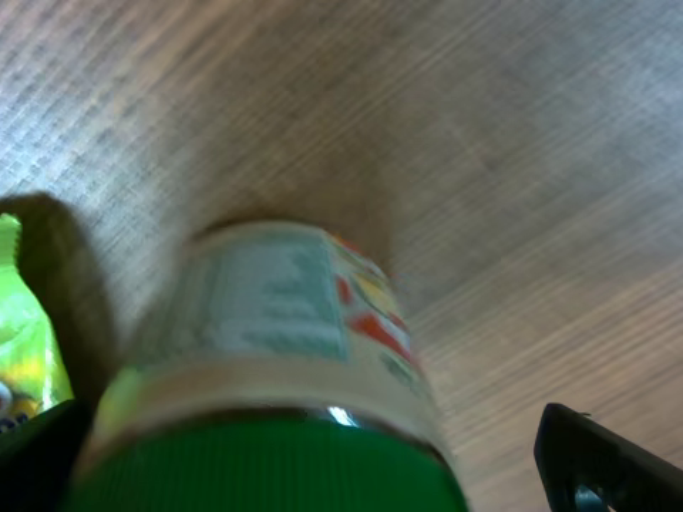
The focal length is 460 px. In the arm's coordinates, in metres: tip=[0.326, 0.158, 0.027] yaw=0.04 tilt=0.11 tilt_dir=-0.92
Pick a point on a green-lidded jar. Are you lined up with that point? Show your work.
Green-lidded jar: at (266, 414)
Spot straight below the gripper: (306, 307)
Gap right in the image ≈ -0.007 m
Gap up in the image ≈ 0.030 m (measured parallel to the ground, though from here the point appears below the landing spot)
Image right, in the arm's axes = (cos(yaw), sin(yaw)) = (cos(0.04), sin(0.04)) = (0.999, 0.040)
Image up, in the arm's axes = (-sin(yaw), cos(yaw)) = (-0.040, 0.999)
Move = gap right · image right + gap up · image up = -0.007 · (0.999, 0.040) + 0.030 · (-0.040, 0.999) = (-0.008, 0.030) m
Target = tip + move = (0.326, 0.158) + (-0.008, 0.030) = (0.318, 0.188) m
Distance to move = √((-0.008)² + 0.030²) = 0.031 m
Lined up (within 0.02 m)? 0.031 ≥ 0.02, so no
